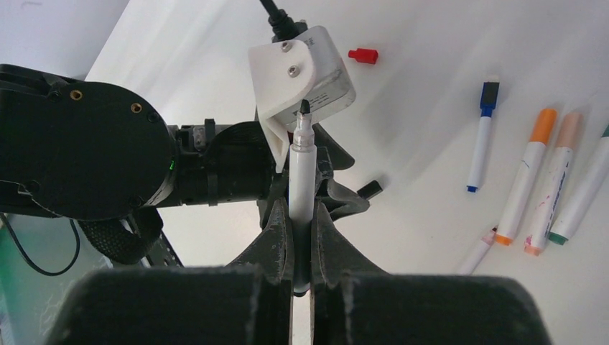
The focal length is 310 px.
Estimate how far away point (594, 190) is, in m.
0.24
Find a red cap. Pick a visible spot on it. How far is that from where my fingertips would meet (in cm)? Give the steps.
Where the fingertips would meet: at (303, 207), depth ~ 14.9 cm
Red cap: at (364, 55), depth ~ 35.2 cm
Ahead = object depth - fingertip depth = 35.2 - 14.9 = 20.3 cm
Right of the fingertips ~ 6.7 cm
Down from the fingertips ~ -15.0 cm
Straight-line distance = sqrt(ahead**2 + right**2 + down**2) = sqrt(20.3**2 + 6.7**2 + (-15.0)**2) = 26.1 cm
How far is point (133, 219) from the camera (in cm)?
17.7
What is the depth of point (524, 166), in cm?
26.4
